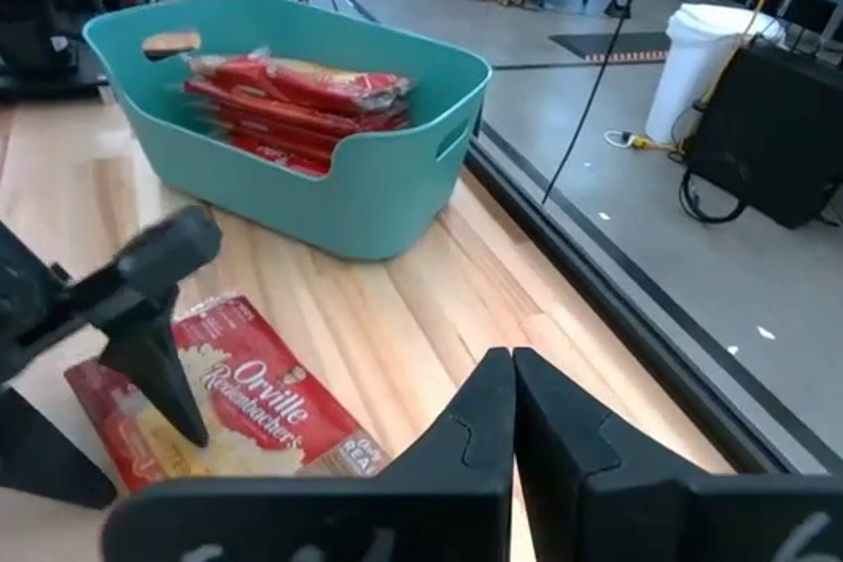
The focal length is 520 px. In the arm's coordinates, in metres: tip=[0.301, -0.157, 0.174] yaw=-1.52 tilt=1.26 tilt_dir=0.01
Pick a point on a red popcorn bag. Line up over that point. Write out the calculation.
Red popcorn bag: at (291, 81)
Going straight down, the gripper lands: below the picture
Gap right in the picture: about -0.140 m
Gap up in the picture: about 0.334 m
Picture right, in the arm's axes = (cos(yaw), sin(yaw)) = (cos(-1.52), sin(-1.52)) = (0.051, -0.999)
Picture up, in the arm's axes = (-sin(yaw), cos(yaw)) = (0.999, 0.051)
Move = gap right * picture right + gap up * picture up = -0.140 * (0.051, -0.999) + 0.334 * (0.999, 0.051) = (0.327, 0.157) m
Goal = tip + move = (0.301, -0.157) + (0.327, 0.157) = (0.628, 0.000) m
Distance to move = sqrt(0.327^2 + 0.157^2) = 0.363 m
Lined up before moving (within 0.02 m)? 0.363 >= 0.02, so no
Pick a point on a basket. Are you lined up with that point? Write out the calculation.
Basket: at (360, 212)
Going straight down, the gripper lands: below the picture
Gap right in the picture: about -0.070 m
Gap up in the picture: about 0.236 m
Picture right, in the arm's axes = (cos(yaw), sin(yaw)) = (cos(-1.52), sin(-1.52)) = (0.051, -0.999)
Picture up, in the arm's axes = (-sin(yaw), cos(yaw)) = (0.999, 0.051)
Move = gap right * picture right + gap up * picture up = -0.070 * (0.051, -0.999) + 0.236 * (0.999, 0.051) = (0.232, 0.082) m
Goal = tip + move = (0.301, -0.157) + (0.232, 0.082) = (0.533, -0.075) m
Distance to move = sqrt(0.232^2 + 0.082^2) = 0.246 m
Lined up (within 0.02 m)? 0.246 >= 0.02, so no
